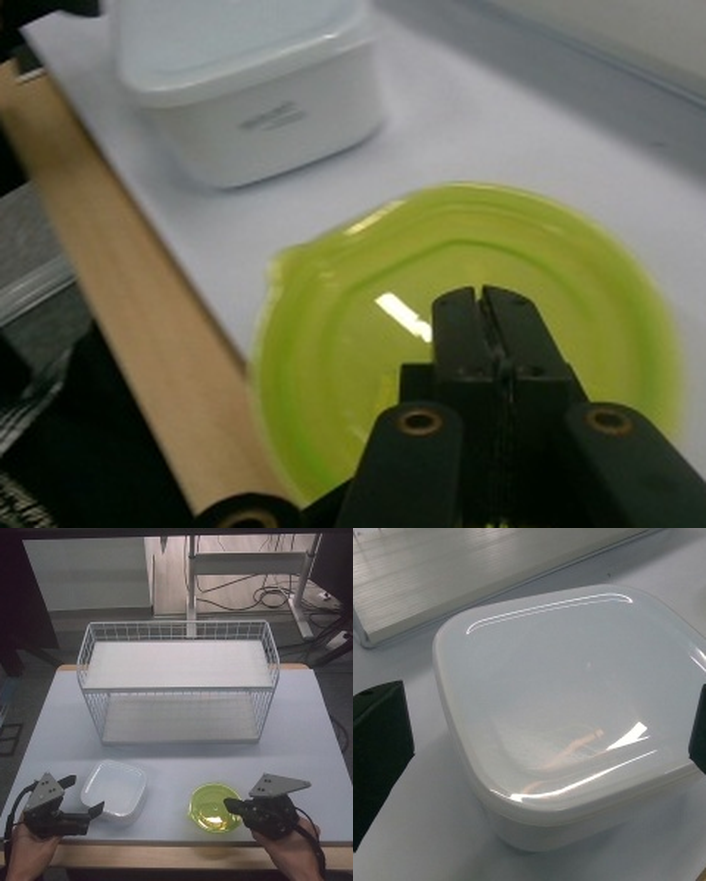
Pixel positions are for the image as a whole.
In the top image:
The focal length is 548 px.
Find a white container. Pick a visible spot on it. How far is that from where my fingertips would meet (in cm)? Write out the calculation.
Where the fingertips would meet: at (474, 333), depth ≈ 11.2 cm
White container: at (245, 76), depth ≈ 22.3 cm
Forward = object depth - fingertip depth = 22.3 - 11.2 = 11.1 cm
Right of the fingertips ≈ -8.5 cm
Down from the fingertips ≈ -9.9 cm
Distance = sqrt(forward^2 + right^2 + down^2) = sqrt(11.1^2 + (-8.5)^2 + (-9.9)^2) = 17.1 cm
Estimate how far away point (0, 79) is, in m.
0.413
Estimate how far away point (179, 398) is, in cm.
23.2
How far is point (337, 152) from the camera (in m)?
0.281
